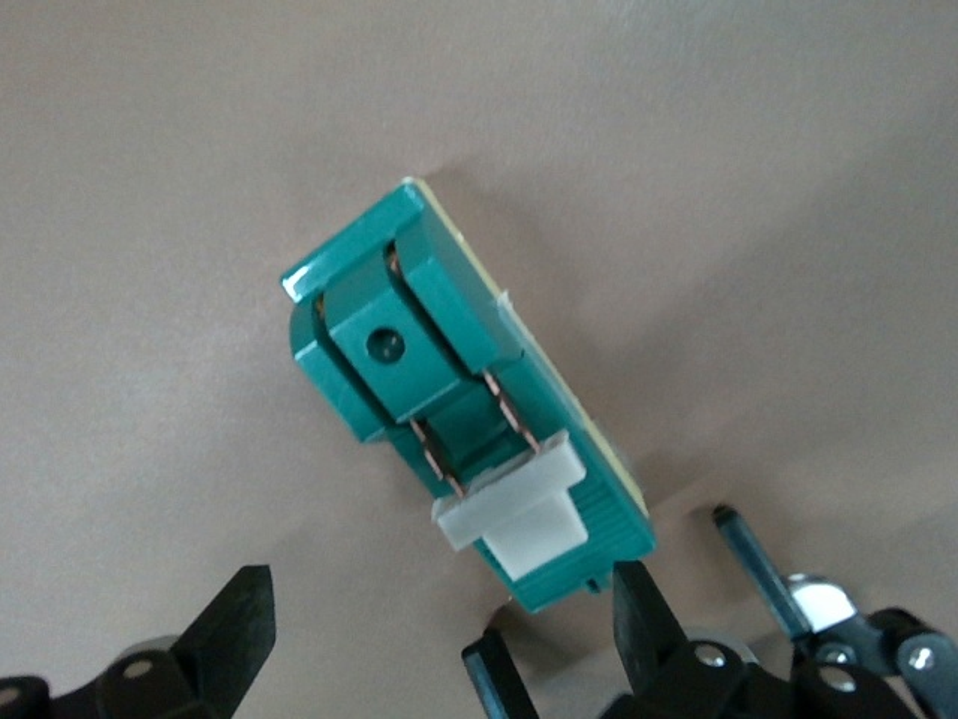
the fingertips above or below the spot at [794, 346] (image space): below
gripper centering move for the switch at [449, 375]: 0.1in right, 2.4in up
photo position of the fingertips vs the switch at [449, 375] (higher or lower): lower
